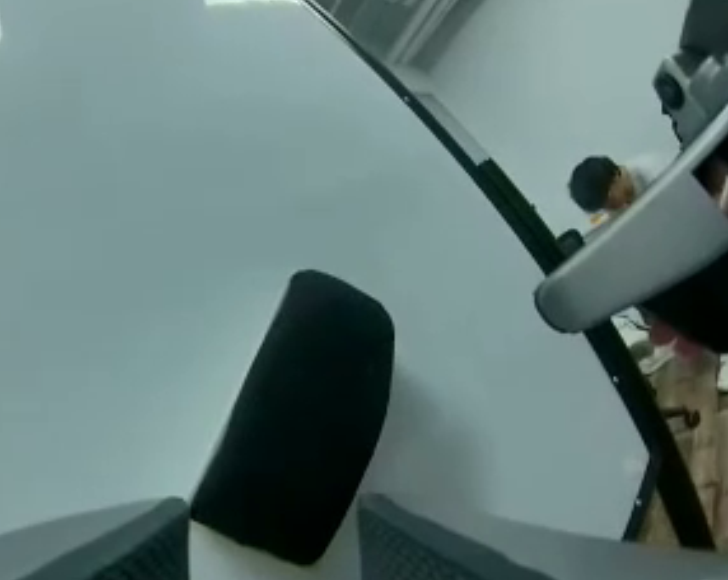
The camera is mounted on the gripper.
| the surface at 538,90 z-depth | 2848mm. |
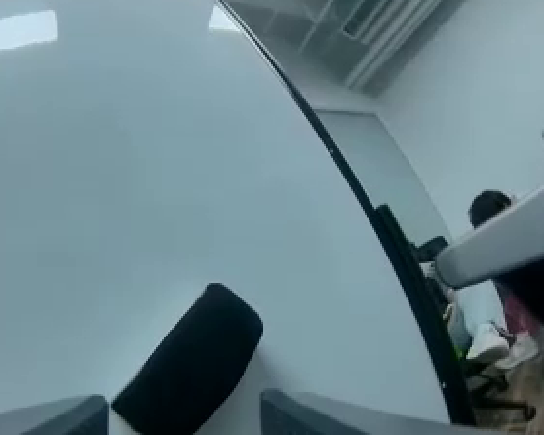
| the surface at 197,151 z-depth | 280mm. |
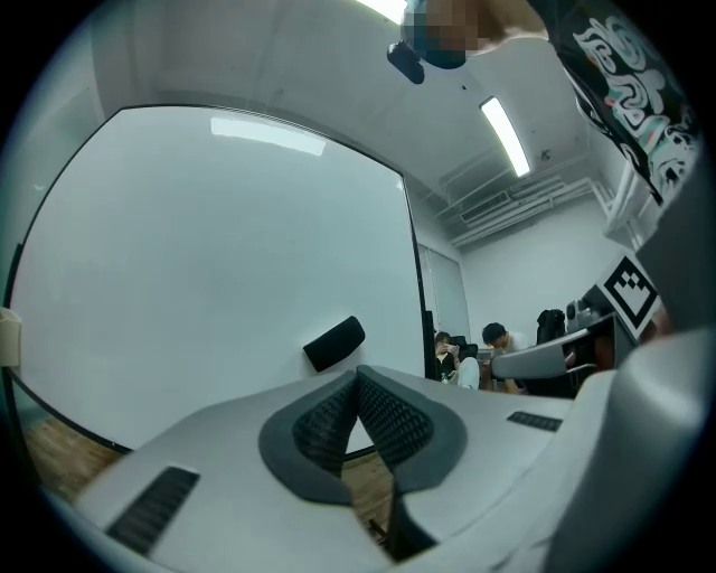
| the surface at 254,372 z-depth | 222mm. |
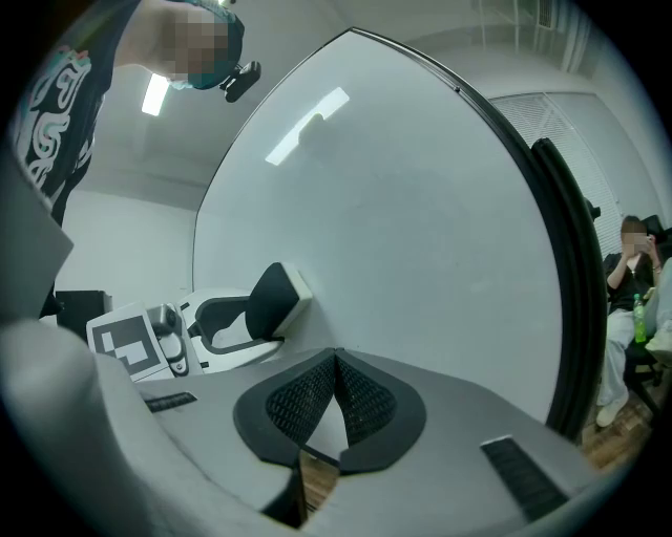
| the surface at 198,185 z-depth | 1693mm. |
